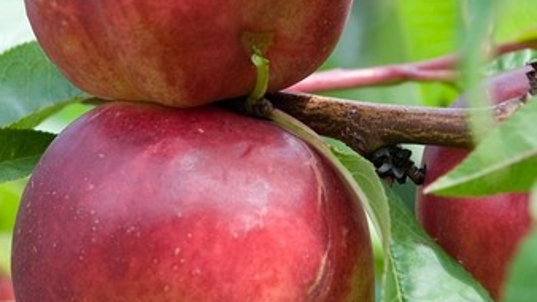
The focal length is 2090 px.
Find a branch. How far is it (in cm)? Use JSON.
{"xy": [390, 121], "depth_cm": 41.8}
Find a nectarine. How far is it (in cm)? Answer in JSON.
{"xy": [191, 267], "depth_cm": 38.5}
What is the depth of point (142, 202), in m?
0.390
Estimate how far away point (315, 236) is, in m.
0.395
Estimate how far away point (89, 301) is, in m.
0.390
